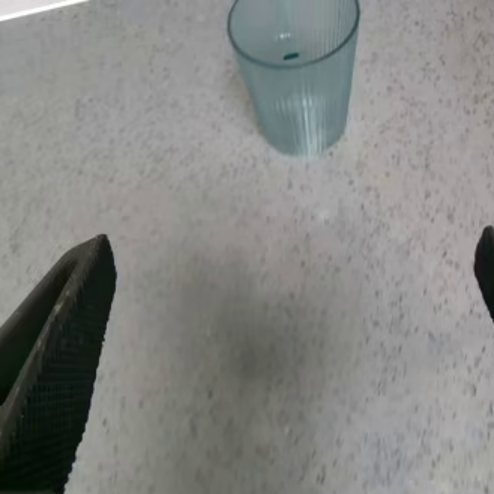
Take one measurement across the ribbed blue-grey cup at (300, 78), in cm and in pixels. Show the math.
Physical span ≈ 7.1 cm
Endpoints: (243, 78), (350, 78)
Span in pixels = 350 - 243 = 107 px
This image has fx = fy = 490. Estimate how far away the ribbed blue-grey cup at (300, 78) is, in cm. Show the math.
Depth = focal length · physical span / span in pixels = 490 · 7.1 / 107 = 32.5 cm
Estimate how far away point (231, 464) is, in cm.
31.7
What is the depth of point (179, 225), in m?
0.389
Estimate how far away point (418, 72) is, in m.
0.406
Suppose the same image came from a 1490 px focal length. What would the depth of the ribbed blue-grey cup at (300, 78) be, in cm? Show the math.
Depth = focal length · physical span / span in pixels = 1490 · 7.1 / 107 = 98.9 cm
